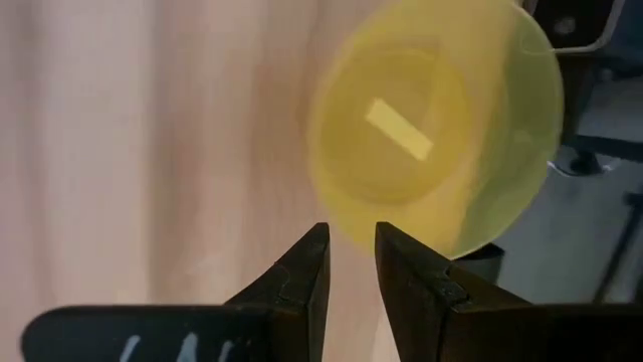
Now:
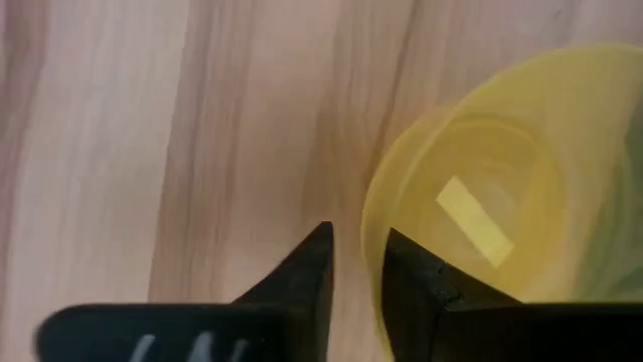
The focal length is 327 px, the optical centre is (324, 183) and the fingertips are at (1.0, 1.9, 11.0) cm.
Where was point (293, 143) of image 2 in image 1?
[240, 91]
